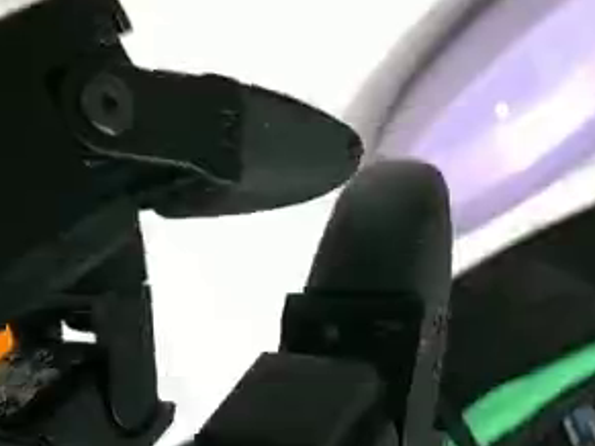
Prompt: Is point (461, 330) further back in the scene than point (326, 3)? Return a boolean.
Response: True

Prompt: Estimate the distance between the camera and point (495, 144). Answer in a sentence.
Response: Point (495, 144) sits about 39.1 centimetres away.

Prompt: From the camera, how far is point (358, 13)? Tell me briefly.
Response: About 24.6 centimetres from the camera.

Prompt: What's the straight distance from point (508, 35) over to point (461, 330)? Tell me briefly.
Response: Straight line: 74.7 centimetres.

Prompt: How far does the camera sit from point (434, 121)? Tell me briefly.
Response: Depth: 27.7 centimetres.

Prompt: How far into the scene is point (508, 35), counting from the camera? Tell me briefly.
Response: Around 26.0 centimetres.

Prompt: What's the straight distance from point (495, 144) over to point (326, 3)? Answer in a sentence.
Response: It comes to 18.1 centimetres.

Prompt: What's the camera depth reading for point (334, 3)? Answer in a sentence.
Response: That's 23.6 centimetres.

